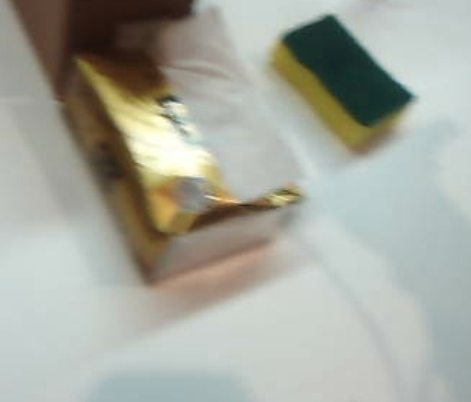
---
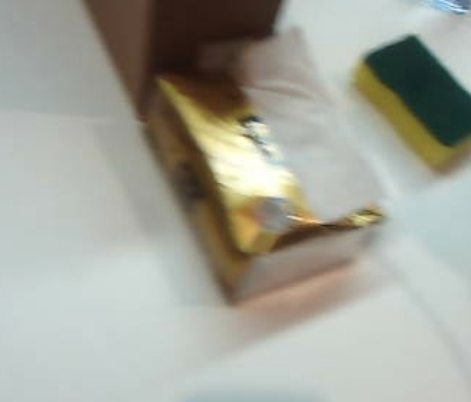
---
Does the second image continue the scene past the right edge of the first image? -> no
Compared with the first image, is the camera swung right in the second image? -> no
